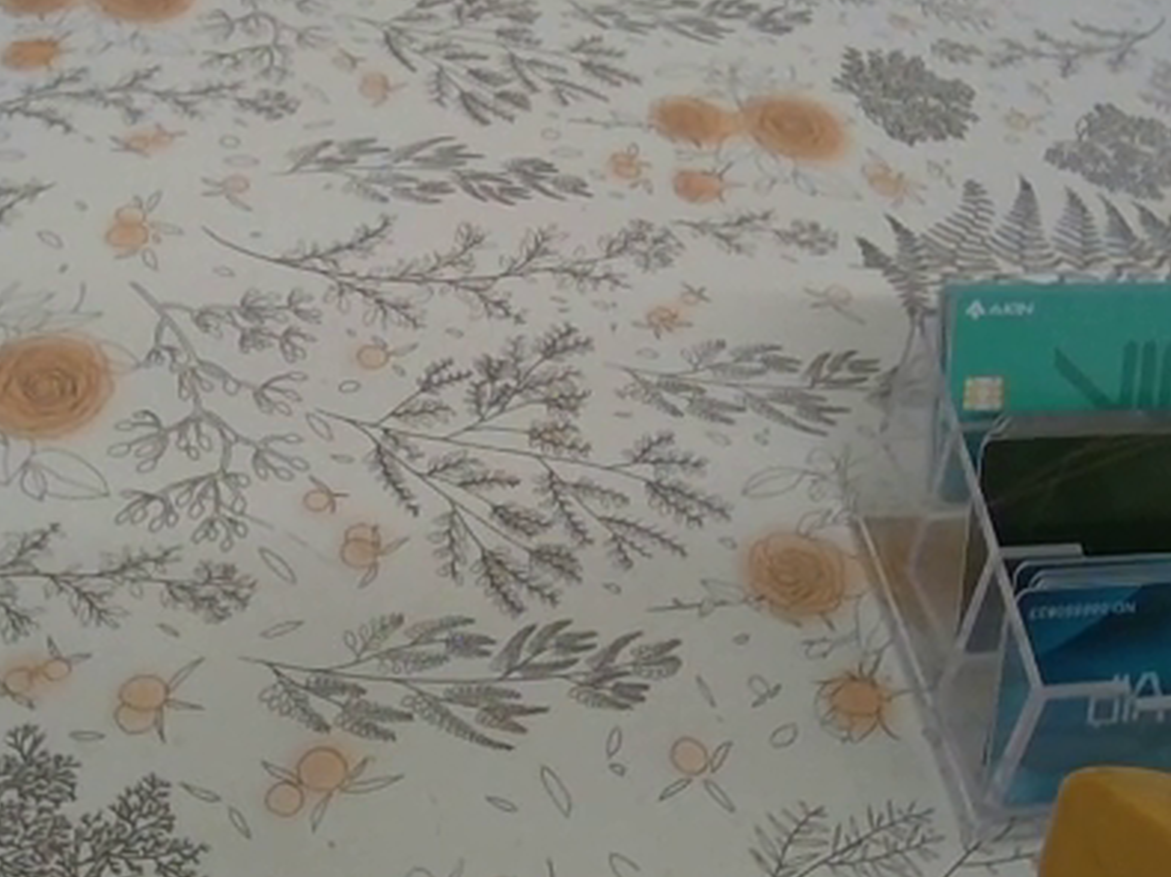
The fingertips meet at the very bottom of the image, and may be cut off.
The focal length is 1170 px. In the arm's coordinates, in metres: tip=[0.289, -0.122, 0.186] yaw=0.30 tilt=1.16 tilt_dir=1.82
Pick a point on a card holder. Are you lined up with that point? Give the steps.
Card holder: at (1009, 732)
Where the gripper would land if it went straight down: below the picture
Gap right in the picture ~ 0.141 m
Gap up in the picture ~ 0.083 m
Picture right, in the arm's axes = (cos(yaw), sin(yaw)) = (cos(0.30), sin(0.30)) = (0.955, 0.296)
Picture up, in the arm's axes = (-sin(yaw), cos(yaw)) = (-0.296, 0.955)
Move = gap right * picture right + gap up * picture up = 0.141 * (0.955, 0.296) + 0.083 * (-0.296, 0.955) = (0.110, 0.121) m
Target = tip + move = (0.289, -0.122) + (0.110, 0.121) = (0.399, -0.001) m
Length of the move = sqrt(0.110**2 + 0.121**2) = 0.164 m
Lined up (within 0.02 m)? 0.164 >= 0.02, so no
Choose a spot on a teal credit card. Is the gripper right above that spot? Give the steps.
Teal credit card: at (1074, 346)
Where the gripper would land if it went straight down: below the picture
Gap right in the picture ~ 0.171 m
Gap up in the picture ~ 0.174 m
Picture right, in the arm's axes = (cos(yaw), sin(yaw)) = (cos(0.30), sin(0.30)) = (0.955, 0.296)
Picture up, in the arm's axes = (-sin(yaw), cos(yaw)) = (-0.296, 0.955)
Move = gap right * picture right + gap up * picture up = 0.171 * (0.955, 0.296) + 0.174 * (-0.296, 0.955) = (0.112, 0.217) m
Target = tip + move = (0.289, -0.122) + (0.112, 0.217) = (0.401, 0.095) m
Length of the move = sqrt(0.112**2 + 0.217**2) = 0.244 m
Lined up (within 0.02 m)? 0.244 >= 0.02, so no
